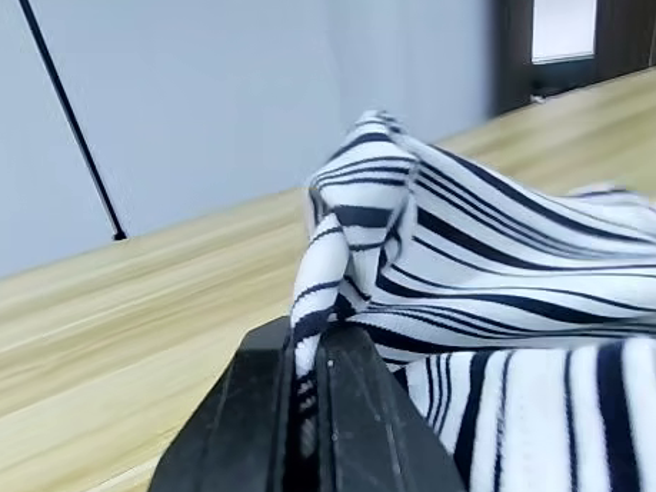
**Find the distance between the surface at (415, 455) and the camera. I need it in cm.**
Around 5.5 cm.

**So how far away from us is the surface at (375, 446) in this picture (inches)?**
Its depth is about 2.2 in.

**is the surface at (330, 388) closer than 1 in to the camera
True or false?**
false

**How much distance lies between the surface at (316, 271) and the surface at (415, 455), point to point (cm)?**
About 4.0 cm.

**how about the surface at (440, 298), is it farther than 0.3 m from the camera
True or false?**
false

